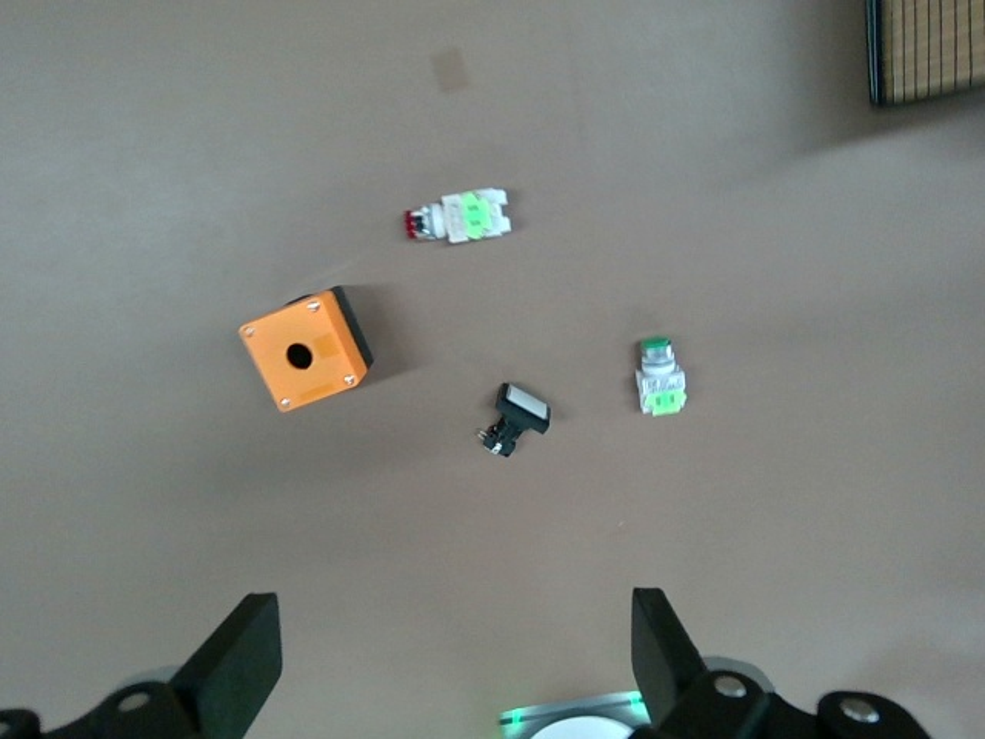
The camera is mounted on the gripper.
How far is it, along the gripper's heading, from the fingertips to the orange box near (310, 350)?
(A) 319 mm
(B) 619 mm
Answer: A
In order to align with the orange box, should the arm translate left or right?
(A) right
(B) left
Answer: B
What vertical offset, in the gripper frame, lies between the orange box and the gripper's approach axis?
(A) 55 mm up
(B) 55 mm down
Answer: A
